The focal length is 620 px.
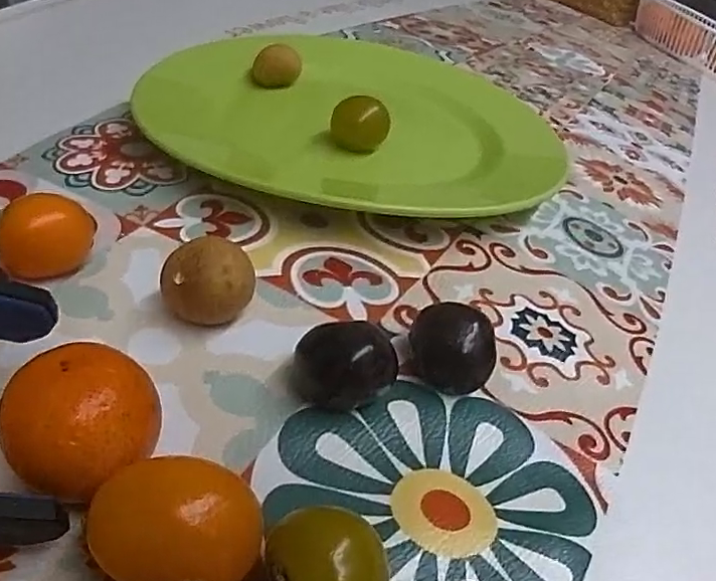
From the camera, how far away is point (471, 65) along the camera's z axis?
47.3 cm

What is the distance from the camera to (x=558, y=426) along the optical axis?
0.188m

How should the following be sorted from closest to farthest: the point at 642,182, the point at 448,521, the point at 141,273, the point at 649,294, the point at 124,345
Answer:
the point at 448,521 < the point at 124,345 < the point at 141,273 < the point at 649,294 < the point at 642,182

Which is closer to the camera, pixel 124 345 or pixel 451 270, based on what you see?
pixel 124 345

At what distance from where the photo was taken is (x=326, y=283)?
219 mm

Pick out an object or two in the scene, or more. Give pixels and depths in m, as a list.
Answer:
- smaller orange (177,528): 0.113 m
- green round fruit (328,570): 0.114 m
- green plate (418,171): 0.288 m
- brown fruit (209,281): 0.179 m

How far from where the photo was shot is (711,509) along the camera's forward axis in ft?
0.568

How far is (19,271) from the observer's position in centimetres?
19.0

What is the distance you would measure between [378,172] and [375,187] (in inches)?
1.07

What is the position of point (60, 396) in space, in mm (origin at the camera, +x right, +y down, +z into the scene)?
(-66, 21, 125)

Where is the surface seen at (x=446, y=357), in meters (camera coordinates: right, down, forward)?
(0.026, 0.019, 0.179)

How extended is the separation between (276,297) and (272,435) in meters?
0.059

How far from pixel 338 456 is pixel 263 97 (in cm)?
23.3

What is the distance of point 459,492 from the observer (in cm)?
16.2

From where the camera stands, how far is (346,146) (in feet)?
0.953

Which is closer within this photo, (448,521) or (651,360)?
(448,521)

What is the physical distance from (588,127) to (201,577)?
16.05 inches

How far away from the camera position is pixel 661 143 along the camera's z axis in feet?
1.456
